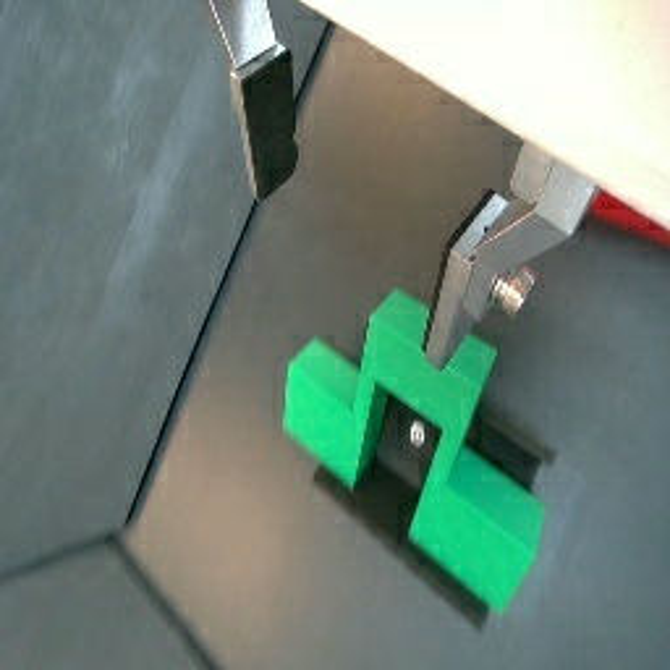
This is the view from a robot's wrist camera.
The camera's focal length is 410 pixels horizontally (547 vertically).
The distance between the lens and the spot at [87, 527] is 13.7 in.
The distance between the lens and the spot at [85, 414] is 13.2 in.
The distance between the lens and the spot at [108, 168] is 12.6 in.
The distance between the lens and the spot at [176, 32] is 12.7 in.
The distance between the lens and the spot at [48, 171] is 12.1 in.
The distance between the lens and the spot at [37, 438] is 12.9 in.
